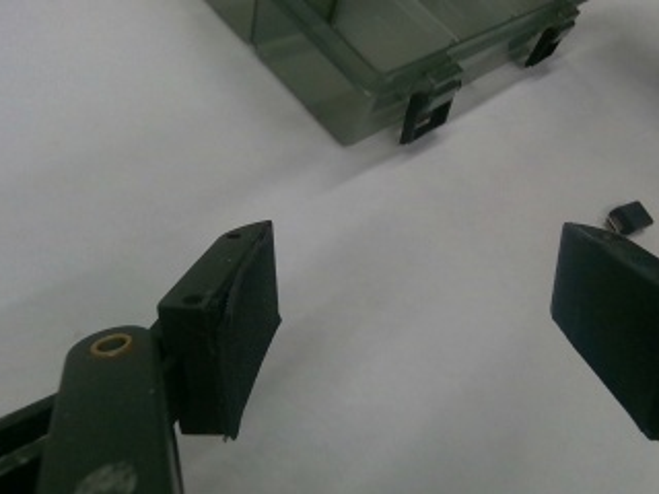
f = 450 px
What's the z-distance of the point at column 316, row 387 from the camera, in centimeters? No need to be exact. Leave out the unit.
14

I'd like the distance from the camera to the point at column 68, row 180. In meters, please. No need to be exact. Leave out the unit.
0.15

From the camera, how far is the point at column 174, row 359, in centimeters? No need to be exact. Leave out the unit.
7

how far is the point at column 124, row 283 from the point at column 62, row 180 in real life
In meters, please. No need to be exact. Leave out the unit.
0.04

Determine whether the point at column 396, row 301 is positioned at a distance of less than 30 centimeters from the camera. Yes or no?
Yes

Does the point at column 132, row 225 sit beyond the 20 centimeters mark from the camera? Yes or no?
No

